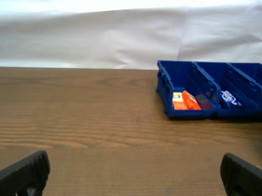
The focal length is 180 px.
1. How far off is the tray at [250, 110] from the hand's fingertips? Reply in plain English.
I estimate 39.1 cm.
